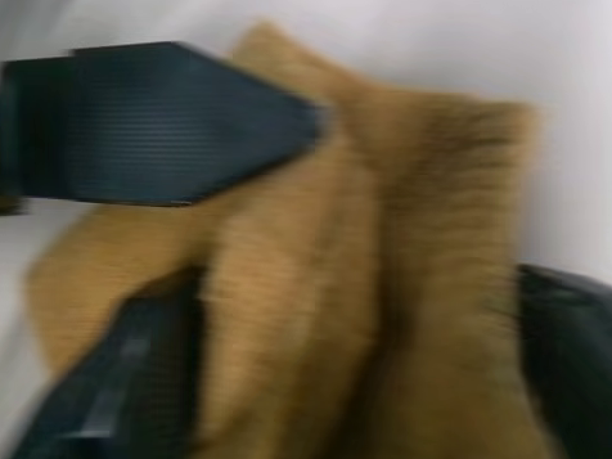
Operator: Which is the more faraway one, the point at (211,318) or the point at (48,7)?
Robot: point at (48,7)
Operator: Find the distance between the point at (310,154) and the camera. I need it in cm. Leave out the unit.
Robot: 9.4
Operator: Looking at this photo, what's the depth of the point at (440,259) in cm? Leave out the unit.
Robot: 8.4
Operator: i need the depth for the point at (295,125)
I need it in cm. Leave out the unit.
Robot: 9.3
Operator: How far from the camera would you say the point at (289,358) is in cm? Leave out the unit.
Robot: 8.3
